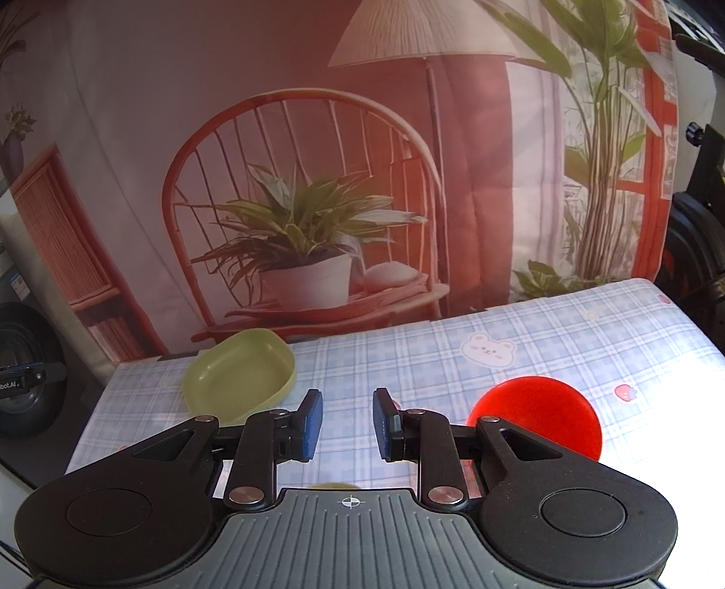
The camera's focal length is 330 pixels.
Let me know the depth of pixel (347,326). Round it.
57 centimeters.
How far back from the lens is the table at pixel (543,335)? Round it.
37 centimeters.
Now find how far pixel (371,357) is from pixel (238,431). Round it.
34 centimeters.
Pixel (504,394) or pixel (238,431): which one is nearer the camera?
Pixel (238,431).
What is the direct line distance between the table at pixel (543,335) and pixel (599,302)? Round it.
12 centimeters.
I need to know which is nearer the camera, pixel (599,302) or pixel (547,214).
Pixel (599,302).
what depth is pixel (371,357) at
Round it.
42 centimeters.
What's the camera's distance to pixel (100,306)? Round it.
53 centimeters.
